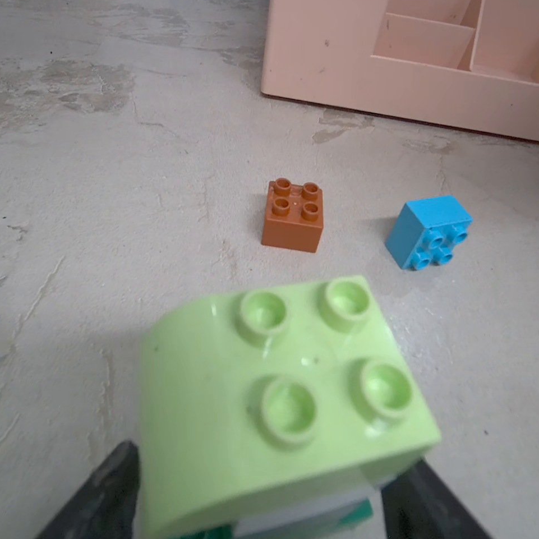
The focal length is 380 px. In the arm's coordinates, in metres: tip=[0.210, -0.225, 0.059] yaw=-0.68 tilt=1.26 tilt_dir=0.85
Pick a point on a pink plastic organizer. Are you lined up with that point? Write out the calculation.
Pink plastic organizer: pixel (446, 93)
Going straight down, the gripper lands at: (251, 504)
Offset right in the picture ≈ 0.137 m
Offset up in the picture ≈ 0.247 m
Picture right, in the arm's axes = (cos(yaw), sin(yaw)) = (cos(-0.68), sin(-0.68)) = (0.778, -0.629)
Picture up, in the arm's axes = (-sin(yaw), cos(yaw)) = (0.629, 0.778)
Move = offset right × picture right + offset up × picture up = 0.137 × (0.778, -0.629) + 0.247 × (0.629, 0.778) = (0.262, 0.106) m
Goal = tip + move = (0.210, -0.225) + (0.262, 0.106) = (0.472, -0.119) m
Distance to move = √(0.262² + 0.106²) = 0.283 m
Lined up (within 0.02 m)? 0.283 ≥ 0.02, so no
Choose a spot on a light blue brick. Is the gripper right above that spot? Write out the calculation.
Light blue brick: pixel (428, 231)
Going straight down, the gripper lands at: (251, 504)
Offset right in the picture ≈ 0.081 m
Offset up in the picture ≈ 0.105 m
Picture right, in the arm's axes = (cos(yaw), sin(yaw)) = (cos(-0.68), sin(-0.68)) = (0.778, -0.629)
Picture up, in the arm's axes = (-sin(yaw), cos(yaw)) = (0.629, 0.778)
Move = offset right × picture right + offset up × picture up = 0.081 × (0.778, -0.629) + 0.105 × (0.629, 0.778) = (0.129, 0.031) m
Goal = tip + move = (0.210, -0.225) + (0.129, 0.031) = (0.339, -0.194) m
Distance to move = √(0.129² + 0.031²) = 0.133 m
Lined up (within 0.02 m)? 0.133 ≥ 0.02, so no
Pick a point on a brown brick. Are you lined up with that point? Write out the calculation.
Brown brick: pixel (293, 215)
Going straight down, the gripper lands at: (251, 504)
Offset right in the picture ≈ 0.015 m
Offset up in the picture ≈ 0.115 m
Picture right, in the arm's axes = (cos(yaw), sin(yaw)) = (cos(-0.68), sin(-0.68)) = (0.778, -0.629)
Picture up, in the arm's axes = (-sin(yaw), cos(yaw)) = (0.629, 0.778)
Move = offset right × picture right + offset up × picture up = 0.015 × (0.778, -0.629) + 0.115 × (0.629, 0.778) = (0.084, 0.080) m
Goal = tip + move = (0.210, -0.225) + (0.084, 0.080) = (0.294, -0.145) m
Distance to move = √(0.084² + 0.080²) = 0.116 m
Lined up (within 0.02 m)? 0.116 ≥ 0.02, so no
